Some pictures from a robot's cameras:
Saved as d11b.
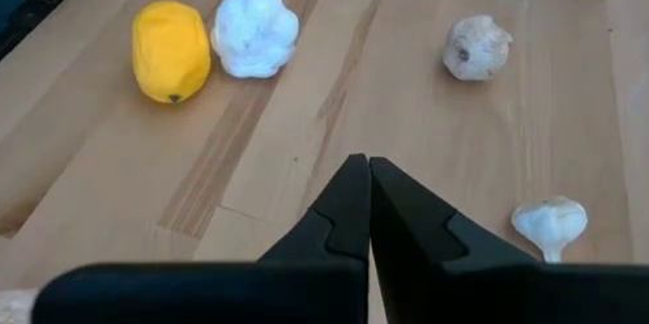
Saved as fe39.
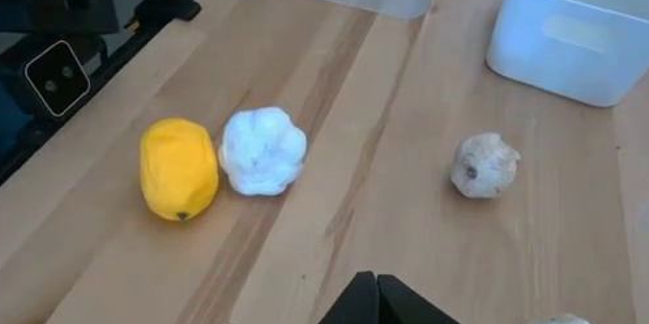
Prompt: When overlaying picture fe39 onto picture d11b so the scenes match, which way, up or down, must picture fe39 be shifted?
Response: Up.

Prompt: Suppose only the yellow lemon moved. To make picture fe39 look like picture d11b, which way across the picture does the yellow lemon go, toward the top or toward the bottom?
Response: Toward the top.

